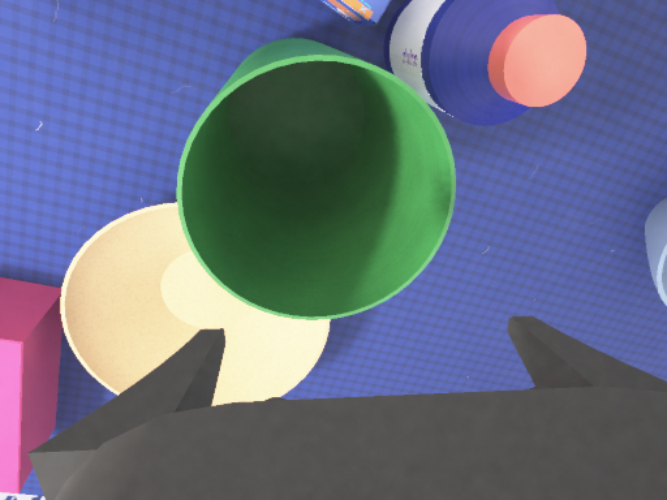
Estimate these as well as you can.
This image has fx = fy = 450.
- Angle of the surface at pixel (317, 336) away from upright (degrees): 41
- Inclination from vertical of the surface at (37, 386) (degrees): 0
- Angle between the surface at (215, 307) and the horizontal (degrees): 0
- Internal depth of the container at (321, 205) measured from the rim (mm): 151
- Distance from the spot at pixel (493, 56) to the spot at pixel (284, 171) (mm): 155
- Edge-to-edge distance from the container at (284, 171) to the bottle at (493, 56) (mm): 18
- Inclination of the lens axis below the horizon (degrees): 62
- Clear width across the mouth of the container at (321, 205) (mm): 84
